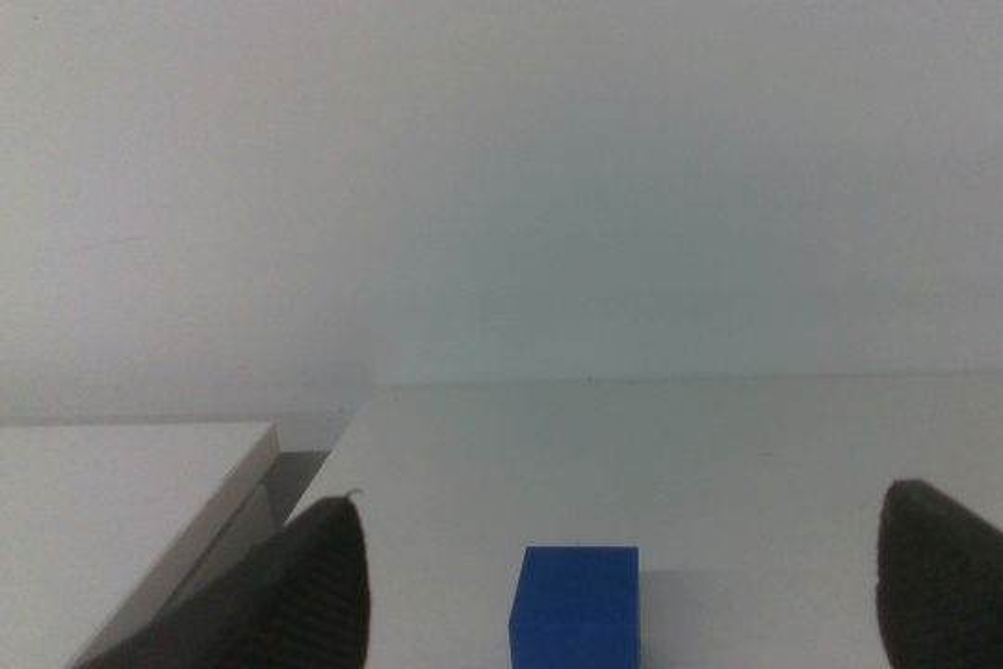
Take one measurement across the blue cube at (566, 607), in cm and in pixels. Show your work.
True size ≈ 5.2 cm
Endpoints: (513, 607), (639, 607)
Size in the image = 639 - 513 = 126 px
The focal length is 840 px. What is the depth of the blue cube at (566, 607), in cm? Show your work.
Distance = focal length × true size / size in the image = 840 × 5.2 / 126 = 34.7 cm
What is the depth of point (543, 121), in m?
0.59
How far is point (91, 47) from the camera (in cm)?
57.8
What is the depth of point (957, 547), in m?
0.09
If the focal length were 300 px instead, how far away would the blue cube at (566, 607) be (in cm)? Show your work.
Distance = focal length × true size / size in the image = 300 × 5.2 / 126 = 12.4 cm
